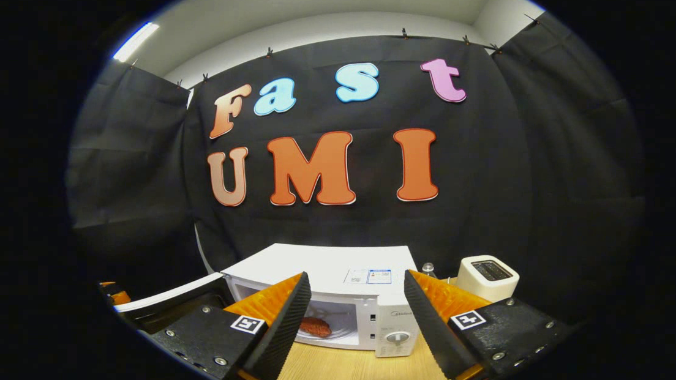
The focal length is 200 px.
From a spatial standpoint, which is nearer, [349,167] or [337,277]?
[337,277]

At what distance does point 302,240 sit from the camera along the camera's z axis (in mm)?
798

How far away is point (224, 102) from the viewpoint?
2.826ft

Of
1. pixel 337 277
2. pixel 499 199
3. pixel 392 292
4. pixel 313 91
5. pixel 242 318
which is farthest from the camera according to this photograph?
pixel 313 91

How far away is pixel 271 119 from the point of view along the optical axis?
0.814m

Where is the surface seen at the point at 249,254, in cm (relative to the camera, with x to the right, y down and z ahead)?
(-43.8, 35.8, 84.3)

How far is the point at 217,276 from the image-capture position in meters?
0.335

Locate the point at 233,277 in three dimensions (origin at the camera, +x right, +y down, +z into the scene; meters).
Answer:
(-0.236, 0.219, 0.350)

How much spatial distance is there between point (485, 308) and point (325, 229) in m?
0.738

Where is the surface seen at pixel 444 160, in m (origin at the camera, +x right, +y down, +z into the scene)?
(0.417, -0.131, 0.677)

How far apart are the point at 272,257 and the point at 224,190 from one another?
565 mm

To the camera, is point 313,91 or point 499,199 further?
point 313,91

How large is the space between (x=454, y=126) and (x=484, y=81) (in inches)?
15.30

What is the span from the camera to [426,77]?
676mm

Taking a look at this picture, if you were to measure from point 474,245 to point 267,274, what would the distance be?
778 mm

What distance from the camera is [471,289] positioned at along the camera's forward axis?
1.235 feet

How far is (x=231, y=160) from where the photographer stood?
835mm

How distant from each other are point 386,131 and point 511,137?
599mm

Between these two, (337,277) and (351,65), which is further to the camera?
(351,65)

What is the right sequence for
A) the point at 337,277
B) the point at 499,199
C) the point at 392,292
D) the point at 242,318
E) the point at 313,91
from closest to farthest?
1. the point at 242,318
2. the point at 392,292
3. the point at 337,277
4. the point at 499,199
5. the point at 313,91

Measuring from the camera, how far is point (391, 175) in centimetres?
72.3

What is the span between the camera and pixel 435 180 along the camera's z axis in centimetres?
68.7

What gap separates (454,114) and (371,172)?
1.515 feet
